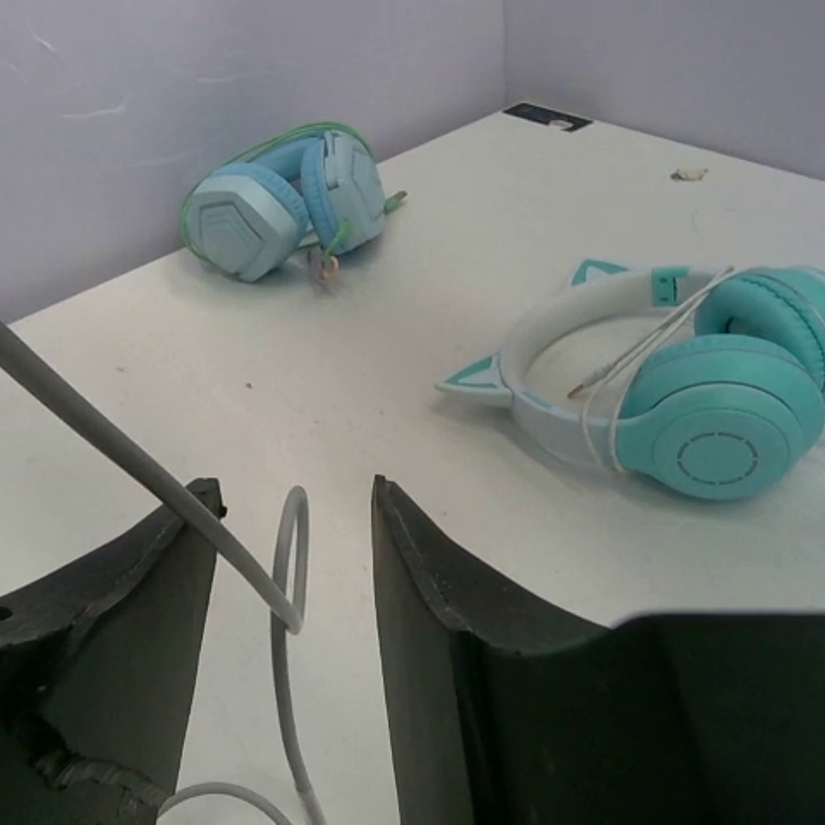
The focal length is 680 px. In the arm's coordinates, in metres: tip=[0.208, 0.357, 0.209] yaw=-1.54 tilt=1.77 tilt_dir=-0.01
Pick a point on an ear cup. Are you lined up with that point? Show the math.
Ear cup: pixel (734, 408)
Where the gripper would land, going straight down: below the image
Gap right in the image ≈ 0.176 m
Gap up in the image ≈ 0.133 m
Image right, in the arm's axes = (cos(yaw), sin(yaw)) = (cos(-1.54), sin(-1.54)) = (0.031, -1.000)
Image up, in the arm's axes = (-sin(yaw), cos(yaw)) = (1.000, 0.031)
Move = gap right × image right + gap up × image up = 0.176 × (0.031, -1.000) + 0.133 × (1.000, 0.031) = (0.138, -0.172) m
New position = tip + move = (0.208, 0.357) + (0.138, -0.172) = (0.346, 0.185) m
Length of the move = √(0.138² + (-0.172)²) = 0.221 m
Lined up (within 0.02 m)? 0.221 ≥ 0.02, so no
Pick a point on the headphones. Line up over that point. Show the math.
Headphones: pixel (244, 219)
Where the gripper would land, going straight down: below the image
Gap right in the image ≈ -0.072 m
Gap up in the image ≈ 0.406 m
Image right, in the arm's axes = (cos(yaw), sin(yaw)) = (cos(-1.54), sin(-1.54)) = (0.031, -1.000)
Image up, in the arm's axes = (-sin(yaw), cos(yaw)) = (1.000, 0.031)
Move = gap right × image right + gap up × image up = -0.072 × (0.031, -1.000) + 0.406 × (1.000, 0.031) = (0.404, 0.085) m
New position = tip + move = (0.208, 0.357) + (0.404, 0.085) = (0.612, 0.442) m
Length of the move = √(0.404² + 0.085²) = 0.413 m
Already lined up (within 0.02 m)? 0.413 ≥ 0.02, so no
